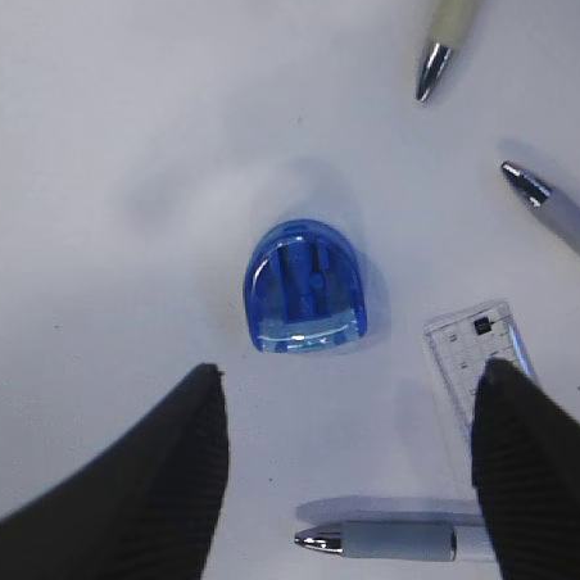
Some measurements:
gripper advance to level with the ruler	3 inches
the blue pencil sharpener distance from fingertips	3 inches
the ruler left or right of hand	right
